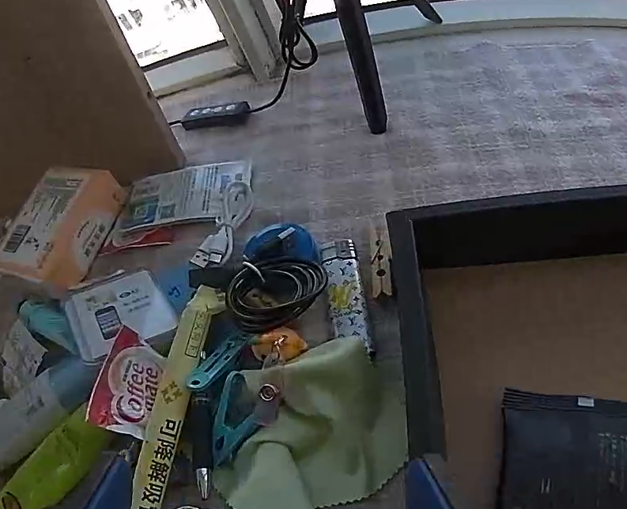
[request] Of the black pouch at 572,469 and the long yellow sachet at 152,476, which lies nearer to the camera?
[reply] black pouch
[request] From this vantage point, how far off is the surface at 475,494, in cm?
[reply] 20.9
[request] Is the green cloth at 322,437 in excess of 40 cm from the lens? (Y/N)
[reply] N
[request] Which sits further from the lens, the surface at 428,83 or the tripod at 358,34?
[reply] surface at 428,83
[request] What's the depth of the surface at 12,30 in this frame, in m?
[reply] 0.316
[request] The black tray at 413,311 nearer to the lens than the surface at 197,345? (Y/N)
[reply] Y
